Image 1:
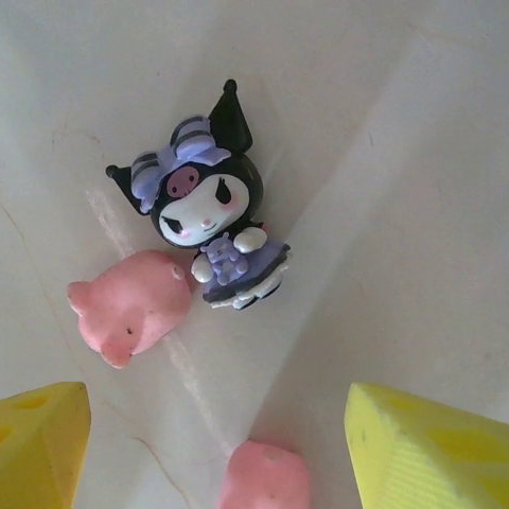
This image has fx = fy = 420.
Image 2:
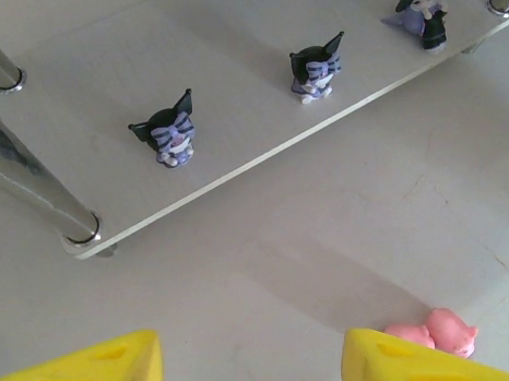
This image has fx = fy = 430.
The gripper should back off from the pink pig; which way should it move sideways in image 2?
Left
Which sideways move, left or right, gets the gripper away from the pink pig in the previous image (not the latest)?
Right
